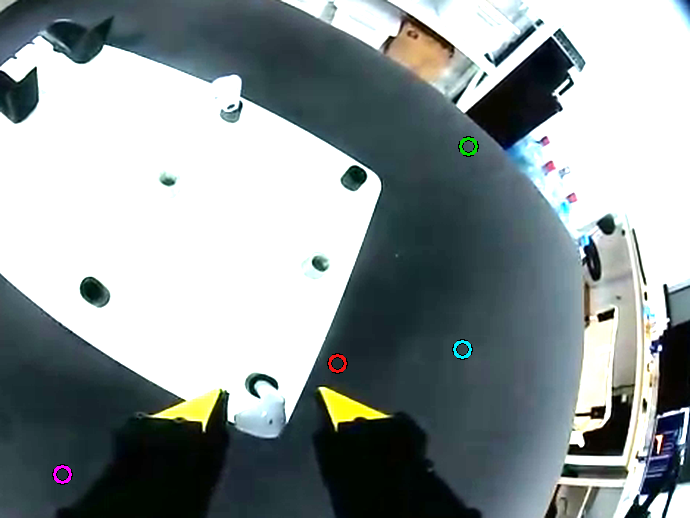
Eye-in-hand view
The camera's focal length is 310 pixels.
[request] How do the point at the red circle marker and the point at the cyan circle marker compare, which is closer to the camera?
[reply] point at the red circle marker
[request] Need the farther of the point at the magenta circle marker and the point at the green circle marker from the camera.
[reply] point at the green circle marker
